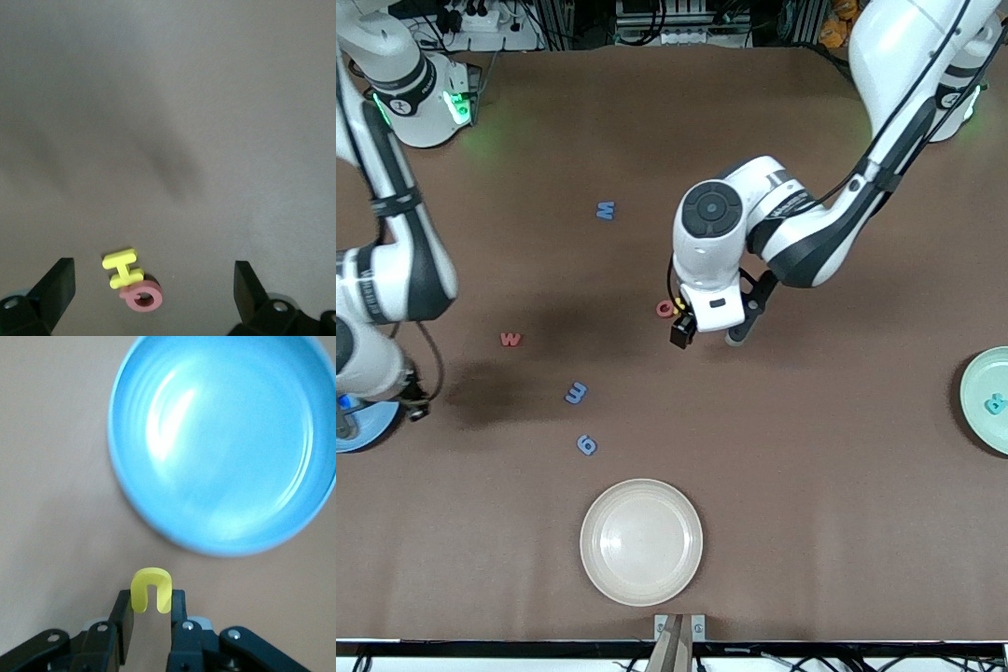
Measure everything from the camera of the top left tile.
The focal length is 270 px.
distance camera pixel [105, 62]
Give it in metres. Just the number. 0.222
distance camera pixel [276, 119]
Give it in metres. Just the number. 0.224
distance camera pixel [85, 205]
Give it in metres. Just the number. 0.241
